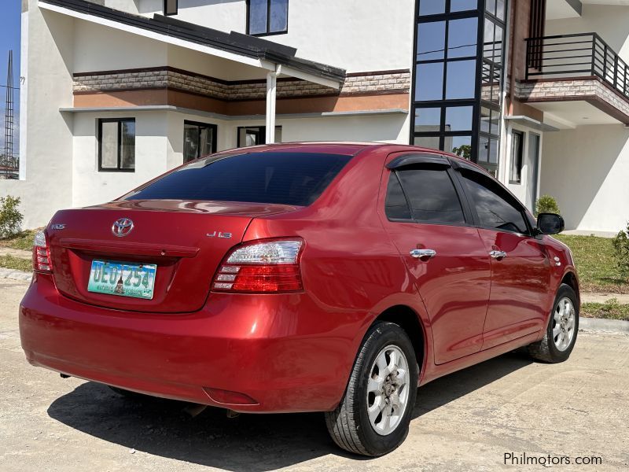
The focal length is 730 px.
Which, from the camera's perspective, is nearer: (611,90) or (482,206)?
(482,206)

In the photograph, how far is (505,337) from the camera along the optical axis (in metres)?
5.17

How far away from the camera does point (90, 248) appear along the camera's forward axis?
375 cm

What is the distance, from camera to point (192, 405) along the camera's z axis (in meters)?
3.76

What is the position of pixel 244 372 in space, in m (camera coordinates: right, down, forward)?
(-0.32, 0.62, 3.29)

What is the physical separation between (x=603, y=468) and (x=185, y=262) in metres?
2.44

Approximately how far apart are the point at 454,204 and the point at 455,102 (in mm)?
13003

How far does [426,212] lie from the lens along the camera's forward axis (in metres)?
4.47

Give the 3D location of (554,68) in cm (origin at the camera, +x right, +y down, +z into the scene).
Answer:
(789, -549, 2386)

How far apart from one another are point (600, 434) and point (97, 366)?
2.96 m

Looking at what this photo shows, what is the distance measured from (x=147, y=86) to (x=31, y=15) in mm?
3356

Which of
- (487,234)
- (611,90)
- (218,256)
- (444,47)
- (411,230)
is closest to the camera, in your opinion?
(218,256)

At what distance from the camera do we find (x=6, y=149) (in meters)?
23.2

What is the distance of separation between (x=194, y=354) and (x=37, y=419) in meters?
1.62

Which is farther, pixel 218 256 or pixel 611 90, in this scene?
pixel 611 90

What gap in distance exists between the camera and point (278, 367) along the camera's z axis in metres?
3.35

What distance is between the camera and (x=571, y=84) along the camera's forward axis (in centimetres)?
1923

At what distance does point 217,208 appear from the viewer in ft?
12.3

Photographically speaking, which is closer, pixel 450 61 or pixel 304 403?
pixel 304 403

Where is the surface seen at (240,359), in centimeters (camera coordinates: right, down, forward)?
(-34, 56, 328)

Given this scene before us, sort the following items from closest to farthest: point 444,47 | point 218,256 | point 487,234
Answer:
point 218,256 < point 487,234 < point 444,47

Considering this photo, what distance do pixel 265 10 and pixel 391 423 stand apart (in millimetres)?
16648

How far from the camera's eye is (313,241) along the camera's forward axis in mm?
3520
